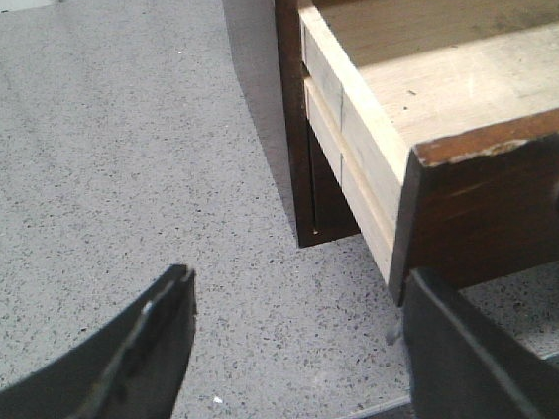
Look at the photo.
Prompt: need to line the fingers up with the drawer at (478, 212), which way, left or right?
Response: Right

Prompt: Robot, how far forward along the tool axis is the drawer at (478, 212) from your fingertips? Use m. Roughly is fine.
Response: 0.04 m

